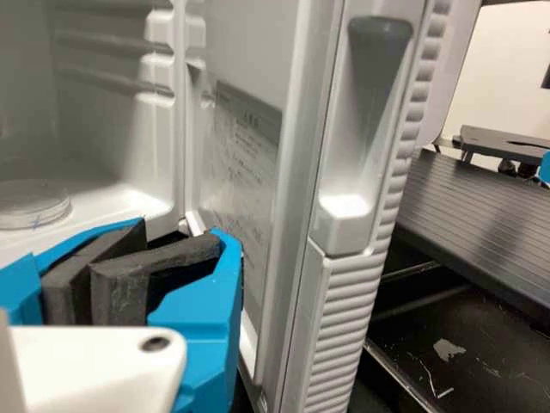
Guess how far point [506, 376] is from the lens.
Options: 187.2 cm | 87.5 cm | 40.9 cm
Answer:
40.9 cm
Guess how far point [492, 243] is from the lens.
Options: 9.8 cm | 30.5 cm | 5.5 cm | 17.3 cm
Answer:
30.5 cm
Guess how far point [424, 280] is from the lens.
Options: 155.8 cm | 49.9 cm | 275.3 cm | 88.2 cm
Answer:
49.9 cm
Guess how far point [412, 391] is from the lens.
Options: 32.3 cm | 20.9 cm | 49.9 cm
Answer:
32.3 cm
Guess how far point [419, 361] is from the lens.
Options: 29.0 cm | 41.4 cm
Answer:
41.4 cm
Guess how far point [434, 238] is from the lens.
Options: 91.3 cm | 52.2 cm | 29.8 cm | 17.0 cm
Answer:
29.8 cm
How far is point [412, 391] from point [434, 238]?
Options: 13.2 cm | 19.4 cm
Answer:
13.2 cm
